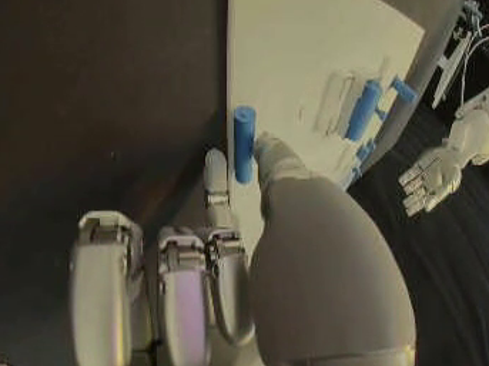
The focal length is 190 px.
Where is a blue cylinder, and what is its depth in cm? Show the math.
Location: (244, 143)
Edge pixels: (244, 106), (244, 184)
Span in the image = 184 - 106 = 78 px
True span ≈ 5.1 cm
Distance = focal length · true span / span in the image = 190 · 5.1 / 78 = 12.4 cm
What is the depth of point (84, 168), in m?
0.085
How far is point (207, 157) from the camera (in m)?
0.130
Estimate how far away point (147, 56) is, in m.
0.073
